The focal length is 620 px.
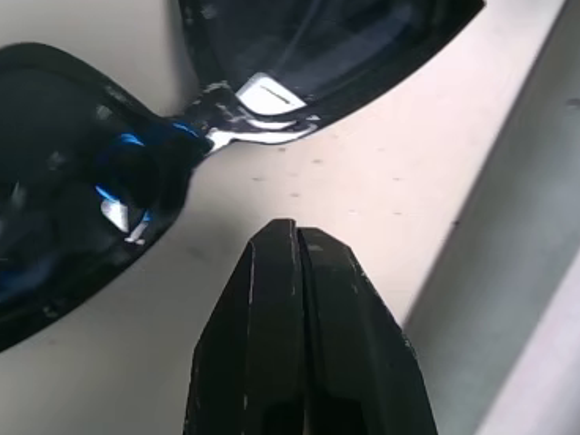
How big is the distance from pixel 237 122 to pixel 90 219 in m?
0.038

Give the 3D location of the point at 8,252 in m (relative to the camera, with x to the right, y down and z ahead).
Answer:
(-0.060, 0.008, 0.127)

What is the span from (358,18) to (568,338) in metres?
0.151

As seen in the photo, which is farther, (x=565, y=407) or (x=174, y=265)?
(x=565, y=407)

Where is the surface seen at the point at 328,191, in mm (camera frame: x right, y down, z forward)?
(10, -7, 166)

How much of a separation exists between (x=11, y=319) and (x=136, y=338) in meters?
0.038

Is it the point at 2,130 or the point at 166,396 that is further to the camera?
the point at 166,396

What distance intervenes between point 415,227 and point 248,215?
2.03 inches

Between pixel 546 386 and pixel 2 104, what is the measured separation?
0.205 m

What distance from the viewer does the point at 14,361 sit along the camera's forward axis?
0.149 meters

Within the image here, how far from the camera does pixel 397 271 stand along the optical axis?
18.6cm

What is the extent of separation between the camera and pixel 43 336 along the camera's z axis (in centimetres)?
15.0

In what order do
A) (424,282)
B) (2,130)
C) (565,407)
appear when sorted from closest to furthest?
(2,130), (424,282), (565,407)

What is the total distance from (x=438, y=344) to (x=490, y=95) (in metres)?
0.072

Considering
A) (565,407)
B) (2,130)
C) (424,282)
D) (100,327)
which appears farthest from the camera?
(565,407)

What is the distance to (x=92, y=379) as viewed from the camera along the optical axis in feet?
0.525

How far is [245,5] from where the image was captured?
0.127m

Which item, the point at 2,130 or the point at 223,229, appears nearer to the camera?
the point at 2,130

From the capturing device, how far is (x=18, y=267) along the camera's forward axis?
128 mm

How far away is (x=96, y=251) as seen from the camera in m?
0.133

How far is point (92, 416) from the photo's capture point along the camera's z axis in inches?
6.48

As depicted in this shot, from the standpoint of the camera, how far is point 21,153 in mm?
123

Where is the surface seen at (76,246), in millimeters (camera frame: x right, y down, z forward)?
(-46, 6, 131)
